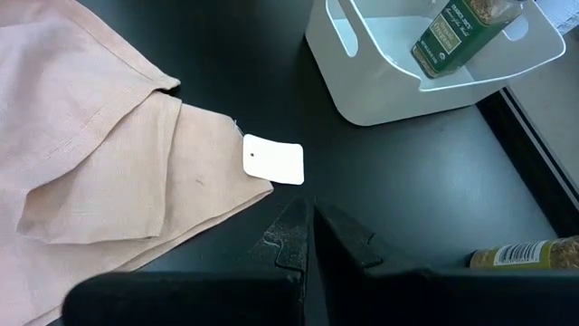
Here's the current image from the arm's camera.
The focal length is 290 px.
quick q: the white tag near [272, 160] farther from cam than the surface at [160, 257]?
Yes
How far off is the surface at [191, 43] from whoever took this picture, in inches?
Around 10.0 inches
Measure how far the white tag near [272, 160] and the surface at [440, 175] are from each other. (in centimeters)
Around 15.5 centimeters
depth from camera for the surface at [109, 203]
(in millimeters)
Around 176 millimeters
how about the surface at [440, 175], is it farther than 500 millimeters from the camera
No
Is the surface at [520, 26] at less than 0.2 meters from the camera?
No
